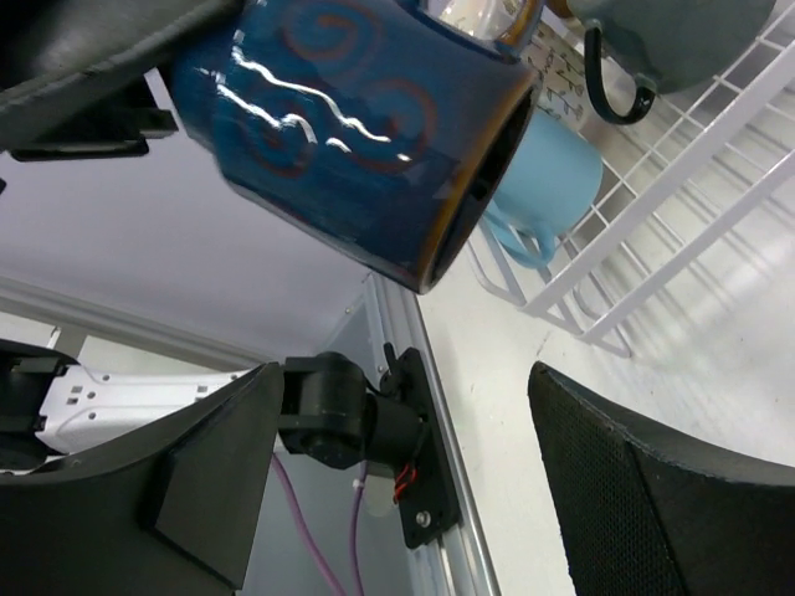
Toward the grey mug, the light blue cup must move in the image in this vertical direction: up.
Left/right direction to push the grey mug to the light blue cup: left.
